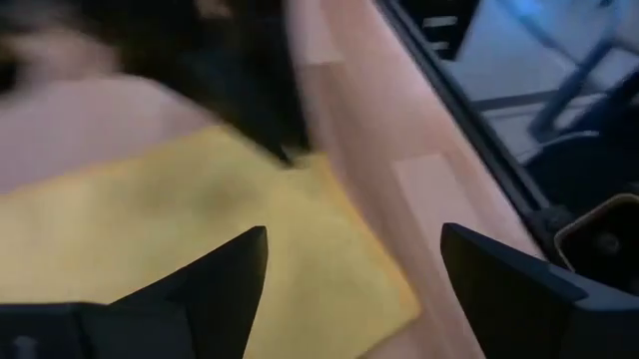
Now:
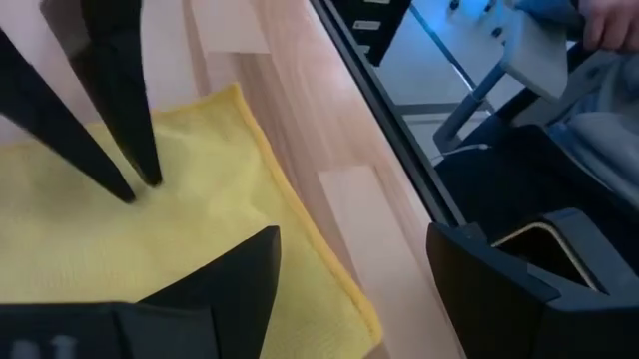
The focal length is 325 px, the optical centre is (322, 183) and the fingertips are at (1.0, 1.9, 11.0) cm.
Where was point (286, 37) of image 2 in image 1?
[355, 44]
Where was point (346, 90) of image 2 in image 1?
[418, 88]
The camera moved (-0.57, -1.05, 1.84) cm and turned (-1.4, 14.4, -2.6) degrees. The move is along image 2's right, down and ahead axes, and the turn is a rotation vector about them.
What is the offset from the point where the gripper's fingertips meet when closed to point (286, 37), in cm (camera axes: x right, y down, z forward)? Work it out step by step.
Same point in image 1: (355, 44)
Lens distortion: small
Without the rotation = (355, 44) rotated by (1.4, -14.4, 2.6) degrees = (279, 34)
Disparity in x = 279 - 286 = -7 px, too small to triangulate
Estimated depth ≈ 24.9 cm
Right of the camera = (x - centre x) * depth / focal length = (286 - 322) * 24.9 / 325 = -2.8 cm
Down from the camera = (y - centre y) * depth / focal length = (37 - 183) * 24.9 / 325 = -11.2 cm
Offset = (right, down, depth) - fingertips = (-2.8, -11.2, 24.9) - (1.0, 1.9, 11.0) = (-3.8, -13.1, 13.9) cm
Between the fingers? no
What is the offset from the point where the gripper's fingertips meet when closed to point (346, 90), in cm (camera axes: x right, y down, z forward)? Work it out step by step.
Same point in image 1: (418, 88)
Lens distortion: small
Without the rotation = (418, 88) rotated by (1.4, -14.4, 2.6) degrees = (338, 86)
Disparity in x = 338 - 346 = -8 px, too small to triangulate
Estimated depth ≈ 23.1 cm
Right of the camera = (x - centre x) * depth / focal length = (346 - 322) * 23.1 / 325 = 1.7 cm
Down from the camera = (y - centre y) * depth / focal length = (90 - 183) * 23.1 / 325 = -6.6 cm
Offset = (right, down, depth) - fingertips = (1.7, -6.6, 23.1) - (1.0, 1.9, 11.0) = (0.7, -8.5, 12.1) cm
Between the fingers? no
